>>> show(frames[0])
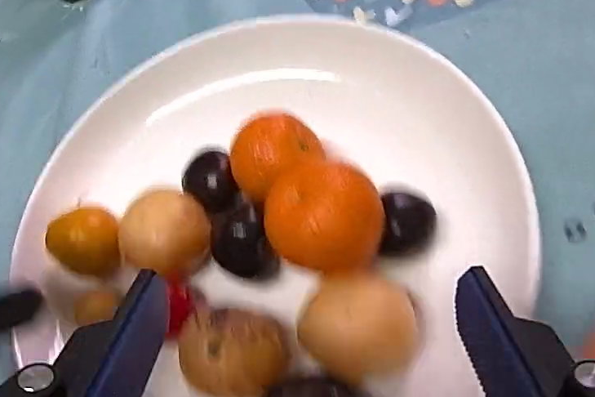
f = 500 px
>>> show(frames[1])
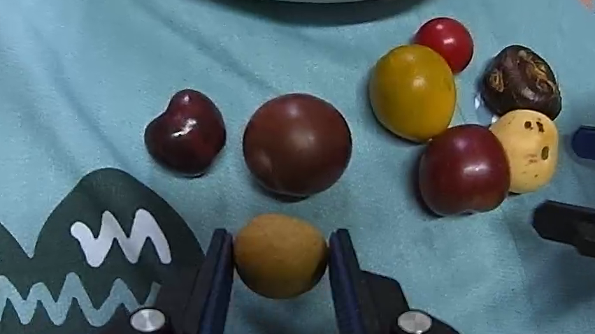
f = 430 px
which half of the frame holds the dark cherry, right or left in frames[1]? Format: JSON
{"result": "left"}
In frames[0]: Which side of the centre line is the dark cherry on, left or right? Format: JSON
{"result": "right"}
